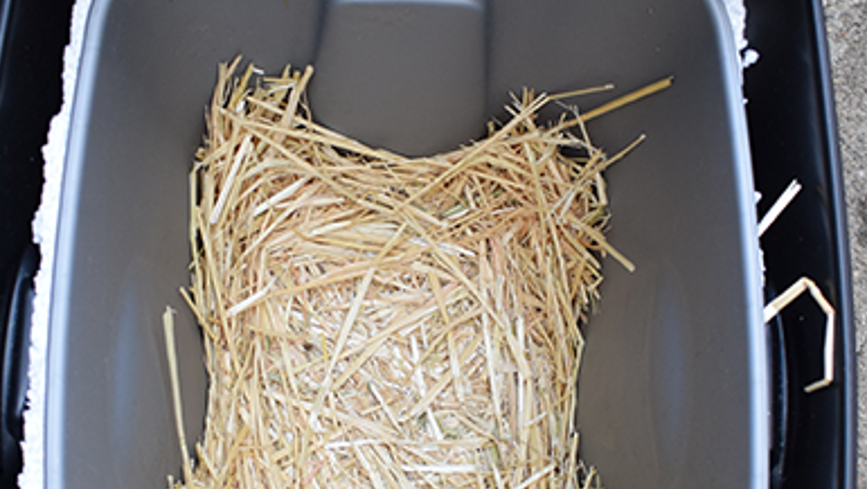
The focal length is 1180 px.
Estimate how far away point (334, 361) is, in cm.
85.9
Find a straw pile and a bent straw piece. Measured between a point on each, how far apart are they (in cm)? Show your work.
Straw pile: at (388, 429), depth ≈ 85.6 cm
Bent straw piece: at (829, 323), depth ≈ 71.8 cm
Difference in the image plane ≈ 28.2 cm
Depth difference = 85.6 − 71.8 = 13.8 cm
Straight-line distance = √(difference in the image plane² + depth difference²) = √(28.2² + 13.8²) = 31.4 cm
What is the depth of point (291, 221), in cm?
86.7
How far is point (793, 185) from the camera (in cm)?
74.4
